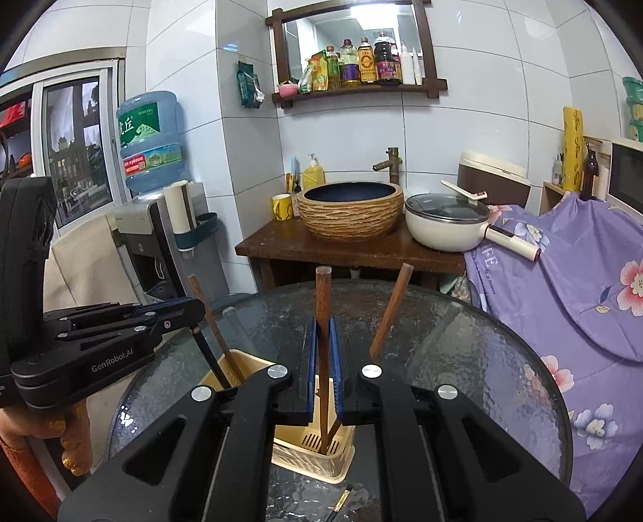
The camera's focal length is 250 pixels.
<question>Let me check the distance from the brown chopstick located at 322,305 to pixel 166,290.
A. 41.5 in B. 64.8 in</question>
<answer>A</answer>
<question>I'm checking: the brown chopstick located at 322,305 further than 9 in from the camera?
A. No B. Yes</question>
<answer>A</answer>
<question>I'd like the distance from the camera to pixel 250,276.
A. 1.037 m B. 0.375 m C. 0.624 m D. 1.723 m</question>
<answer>A</answer>
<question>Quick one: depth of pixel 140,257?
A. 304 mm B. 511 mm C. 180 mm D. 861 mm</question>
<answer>D</answer>
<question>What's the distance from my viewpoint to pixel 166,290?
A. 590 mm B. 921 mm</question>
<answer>B</answer>
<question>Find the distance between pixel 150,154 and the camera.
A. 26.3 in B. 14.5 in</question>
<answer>A</answer>
